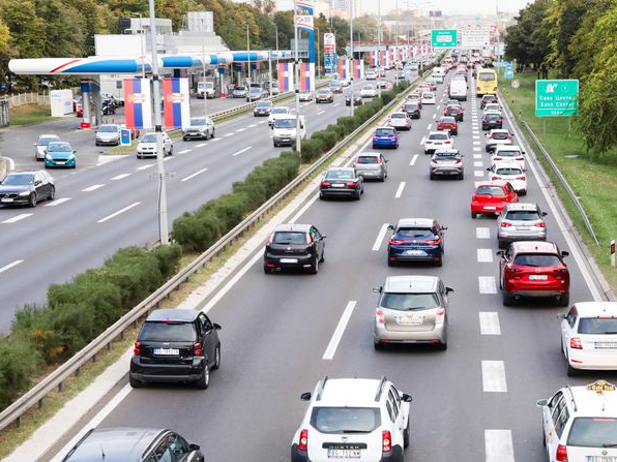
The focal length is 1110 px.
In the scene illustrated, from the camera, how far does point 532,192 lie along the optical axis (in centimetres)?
4930

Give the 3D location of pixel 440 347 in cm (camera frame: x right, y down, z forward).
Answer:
(285, 253, 2398)

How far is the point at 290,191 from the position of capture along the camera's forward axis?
4841 centimetres

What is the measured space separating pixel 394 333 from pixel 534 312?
5618mm

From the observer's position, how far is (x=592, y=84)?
63474 millimetres

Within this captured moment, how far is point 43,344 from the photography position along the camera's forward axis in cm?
2163

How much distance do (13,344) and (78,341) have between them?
2842mm

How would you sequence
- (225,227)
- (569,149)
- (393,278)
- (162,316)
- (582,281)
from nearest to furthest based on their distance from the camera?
(162,316)
(393,278)
(582,281)
(225,227)
(569,149)

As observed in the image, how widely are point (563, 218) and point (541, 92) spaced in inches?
1168

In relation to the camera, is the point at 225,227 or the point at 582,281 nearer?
the point at 582,281

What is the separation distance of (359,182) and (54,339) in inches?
1070

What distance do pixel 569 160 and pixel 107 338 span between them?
4404 centimetres

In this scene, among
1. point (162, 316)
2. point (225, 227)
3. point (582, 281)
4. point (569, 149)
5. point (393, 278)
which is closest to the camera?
point (162, 316)

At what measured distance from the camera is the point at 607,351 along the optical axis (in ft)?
69.3

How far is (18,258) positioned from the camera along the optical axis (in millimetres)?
35351

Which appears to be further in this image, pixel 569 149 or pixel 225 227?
pixel 569 149

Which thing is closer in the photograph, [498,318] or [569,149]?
[498,318]

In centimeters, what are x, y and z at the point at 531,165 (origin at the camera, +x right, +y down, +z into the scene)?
(1192, -349, 5932)

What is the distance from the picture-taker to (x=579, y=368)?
839 inches

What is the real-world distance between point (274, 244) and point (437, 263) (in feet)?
16.0

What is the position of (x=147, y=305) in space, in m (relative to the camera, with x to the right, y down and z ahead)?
(-3.79, 1.75, 26.19)

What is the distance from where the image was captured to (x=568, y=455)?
1503 cm

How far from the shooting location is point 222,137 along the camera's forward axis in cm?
7942
